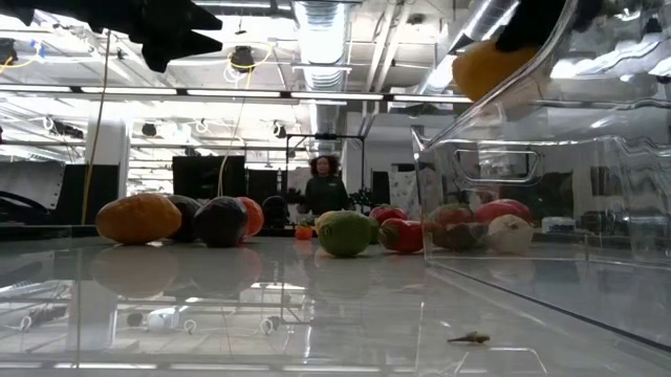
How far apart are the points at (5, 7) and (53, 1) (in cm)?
8.1
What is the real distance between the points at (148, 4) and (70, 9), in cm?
9.1
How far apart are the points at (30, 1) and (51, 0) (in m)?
0.024
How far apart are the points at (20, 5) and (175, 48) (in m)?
0.153
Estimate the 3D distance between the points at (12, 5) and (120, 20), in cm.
9.9
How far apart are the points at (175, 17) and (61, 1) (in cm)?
12.1
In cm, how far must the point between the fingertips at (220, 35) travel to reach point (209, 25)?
3.3
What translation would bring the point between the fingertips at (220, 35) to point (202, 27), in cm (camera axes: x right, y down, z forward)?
-1.0, 0.6, -3.2
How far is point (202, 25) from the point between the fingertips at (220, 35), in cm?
3.8
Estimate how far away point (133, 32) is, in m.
0.410
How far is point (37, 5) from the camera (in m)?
0.381
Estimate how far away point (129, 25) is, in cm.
39.6
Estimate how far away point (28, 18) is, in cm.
38.6
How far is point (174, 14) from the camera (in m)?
0.388
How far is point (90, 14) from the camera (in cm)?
38.4
